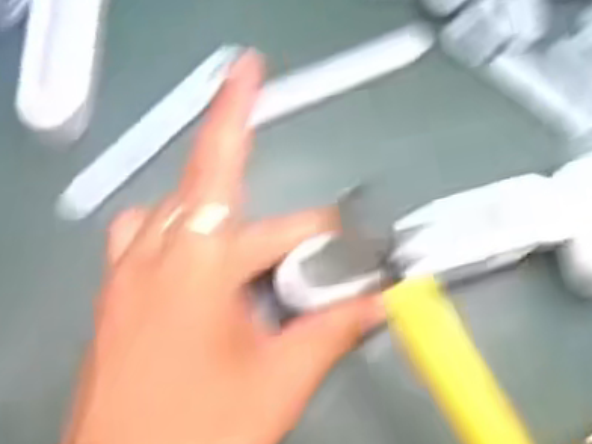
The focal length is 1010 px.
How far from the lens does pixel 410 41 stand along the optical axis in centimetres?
42.9

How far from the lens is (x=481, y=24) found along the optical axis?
433mm

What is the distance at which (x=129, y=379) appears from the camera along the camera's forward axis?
335 mm

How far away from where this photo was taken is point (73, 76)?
0.388 meters

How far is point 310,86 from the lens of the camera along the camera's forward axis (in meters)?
0.414

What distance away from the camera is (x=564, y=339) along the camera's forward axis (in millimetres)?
411

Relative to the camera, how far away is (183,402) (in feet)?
1.093

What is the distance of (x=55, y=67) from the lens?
0.382 metres

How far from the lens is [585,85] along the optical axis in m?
0.438
